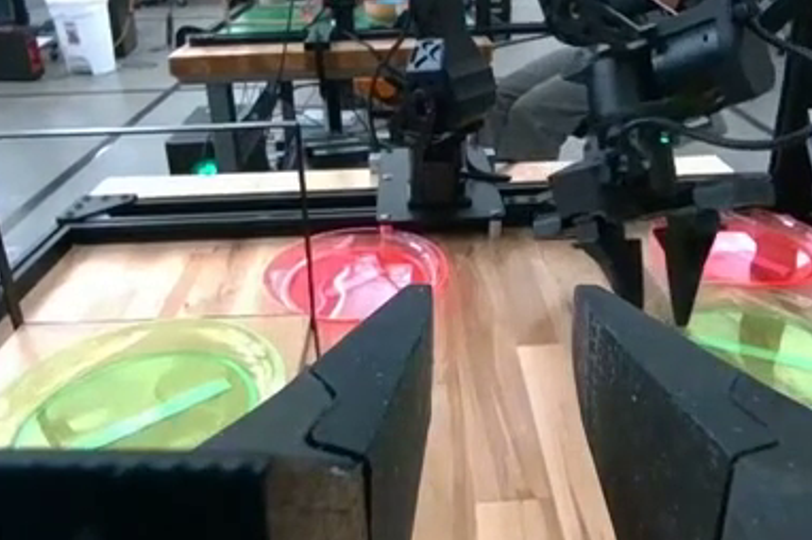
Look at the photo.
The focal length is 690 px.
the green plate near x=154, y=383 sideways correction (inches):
left by 7.1
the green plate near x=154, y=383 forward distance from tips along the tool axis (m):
0.238
